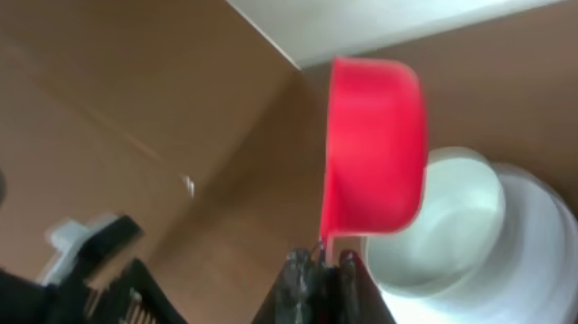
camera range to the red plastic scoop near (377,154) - 9.6 centimetres
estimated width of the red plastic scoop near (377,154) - 2.4 centimetres
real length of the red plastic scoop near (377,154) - 4.2 centimetres
